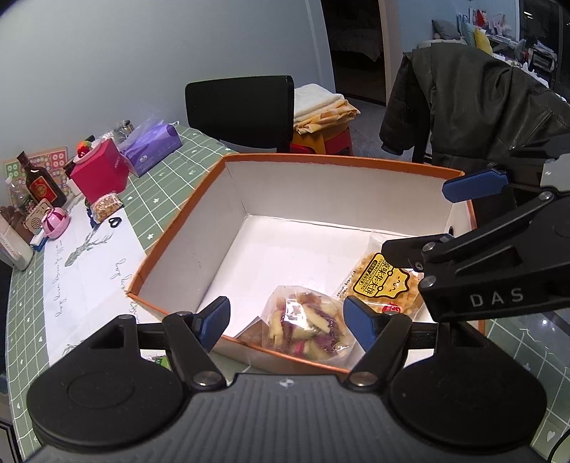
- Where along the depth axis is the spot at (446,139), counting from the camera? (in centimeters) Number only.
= 47
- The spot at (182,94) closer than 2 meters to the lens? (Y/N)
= Y
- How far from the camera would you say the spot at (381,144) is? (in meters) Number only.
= 1.72
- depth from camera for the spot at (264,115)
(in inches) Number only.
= 23
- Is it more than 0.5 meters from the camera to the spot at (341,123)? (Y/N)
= Y
